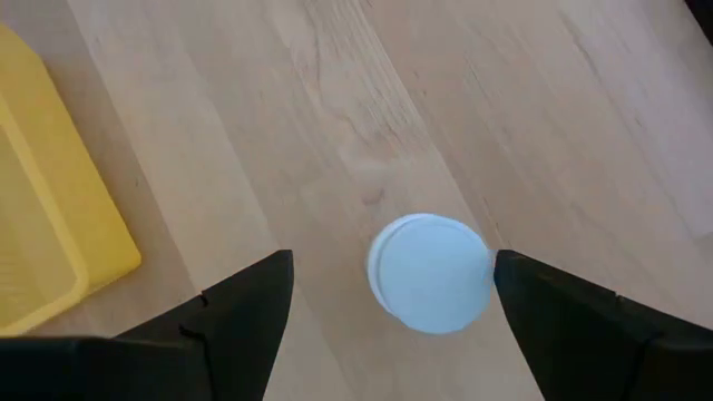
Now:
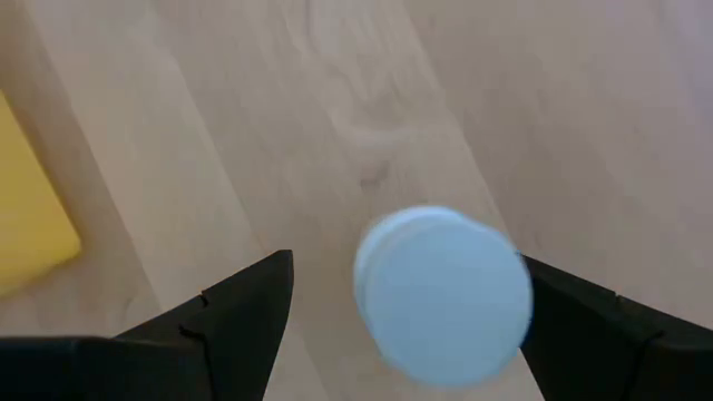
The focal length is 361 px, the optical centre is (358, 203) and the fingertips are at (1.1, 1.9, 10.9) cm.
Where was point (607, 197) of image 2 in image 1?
[567, 208]
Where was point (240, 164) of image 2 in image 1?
[266, 190]
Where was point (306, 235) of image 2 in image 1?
[322, 245]
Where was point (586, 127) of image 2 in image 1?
[546, 153]
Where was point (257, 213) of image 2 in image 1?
[282, 229]
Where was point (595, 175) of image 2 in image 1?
[556, 191]
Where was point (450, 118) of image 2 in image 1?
[434, 150]
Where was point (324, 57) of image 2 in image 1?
[331, 105]
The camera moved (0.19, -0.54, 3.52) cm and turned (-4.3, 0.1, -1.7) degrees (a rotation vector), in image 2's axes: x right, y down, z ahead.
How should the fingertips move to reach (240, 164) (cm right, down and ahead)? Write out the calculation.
Match in image 1: (266, 190)
Lens distortion: small
With the camera's turn undone = (266, 190) rotated by (4.3, -0.1, 1.7) degrees = (266, 160)
Parallax in x = 266 - 240 = 26 px
Pixels from centre = 266 - 358 = -92 px
Depth = (focal length * move right - pixels from centre * move ahead) / parallax = (361 * 0.19 - (-92) * 3.52) / 26 = (68.59 - (-323.84)) / 26 = 392.43 / 26 = 15.1 cm
Right of the camera = (x - centre x) * depth / focal length = (240 - 358) * 15.1 / 361 = -4.9 cm
Down from the camera = (y - centre y) * depth / focal length = (164 - 203) * 15.1 / 361 = -1.6 cm
Offset = (right, down, depth) - fingertips = (-4.9, -1.6, 15.1) - (1.1, 1.9, 10.9) = (-6.0, -3.5, 4.2) cm
Would closing now pinch that exact spot? no
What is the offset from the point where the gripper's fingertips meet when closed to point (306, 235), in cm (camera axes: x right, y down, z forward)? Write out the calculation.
Match in image 1: (322, 245)
Lens distortion: small
With the camera's turn undone = (322, 245) rotated by (4.3, -0.1, 1.7) degrees = (321, 217)
Parallax in y = 217 - 235 = -18 px
Pixels from centre = 217 - 203 = 14 px
Depth = (focal length * move down - pixels from centre * move ahead) / parallax = (361 * (-0.54) - 14 * 3.52) / (-18) = (-194.94 - 49.28) / (-18) = -244.22 / (-18) = 13.6 cm
Right of the camera = (x - centre x) * depth / focal length = (306 - 358) * 13.6 / 361 = -2.0 cm
Down from the camera = (y - centre y) * depth / focal length = (235 - 203) * 13.6 / 361 = 1.2 cm
Offset = (right, down, depth) - fingertips = (-2.0, 1.2, 13.6) - (1.1, 1.9, 10.9) = (-3.1, -0.7, 2.7) cm
Would closing now pinch that exact spot? no
